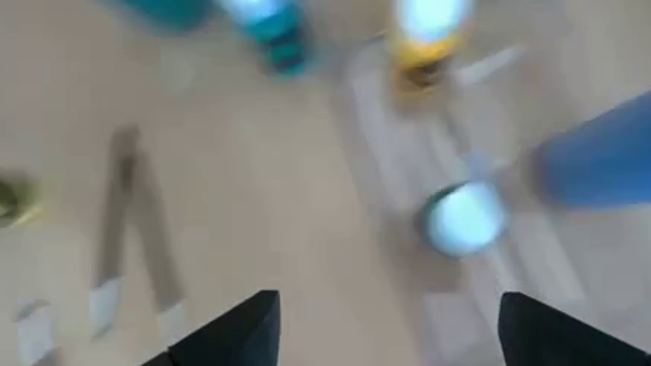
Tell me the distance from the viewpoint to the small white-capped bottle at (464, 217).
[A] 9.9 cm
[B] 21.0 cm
B
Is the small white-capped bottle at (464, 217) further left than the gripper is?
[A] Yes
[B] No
B
